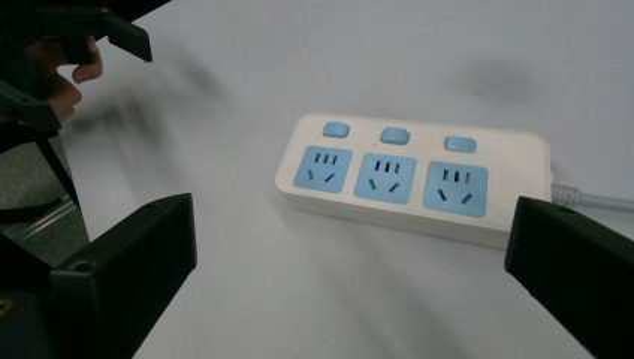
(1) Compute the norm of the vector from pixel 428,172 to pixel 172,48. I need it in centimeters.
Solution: 35.0 cm
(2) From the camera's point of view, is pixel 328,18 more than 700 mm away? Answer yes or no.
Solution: No
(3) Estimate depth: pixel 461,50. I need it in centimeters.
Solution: 29.1 cm
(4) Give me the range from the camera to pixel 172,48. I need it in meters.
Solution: 0.396 m
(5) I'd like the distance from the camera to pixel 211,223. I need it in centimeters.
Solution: 25.4 cm
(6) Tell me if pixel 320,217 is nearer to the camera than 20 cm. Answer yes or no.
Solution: No
